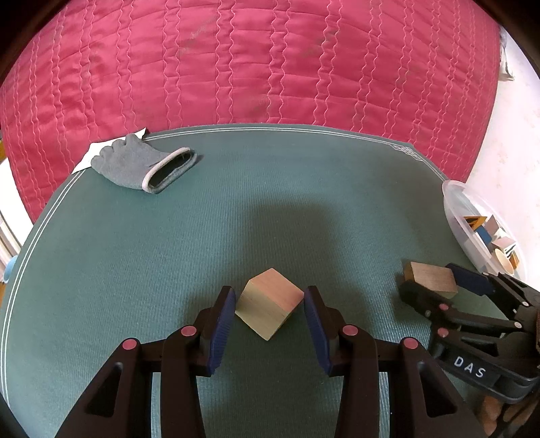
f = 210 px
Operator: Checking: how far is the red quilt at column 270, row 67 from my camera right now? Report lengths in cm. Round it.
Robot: 30 centimeters
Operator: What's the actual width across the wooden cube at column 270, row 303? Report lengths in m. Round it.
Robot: 0.03 meters
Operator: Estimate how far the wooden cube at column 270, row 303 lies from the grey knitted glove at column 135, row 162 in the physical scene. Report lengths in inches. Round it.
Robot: 10 inches
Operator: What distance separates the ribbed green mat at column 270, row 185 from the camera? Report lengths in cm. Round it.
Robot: 22 centimeters
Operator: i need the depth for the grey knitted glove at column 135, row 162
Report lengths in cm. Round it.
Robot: 22 centimeters
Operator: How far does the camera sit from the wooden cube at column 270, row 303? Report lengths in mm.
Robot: 111 millimeters
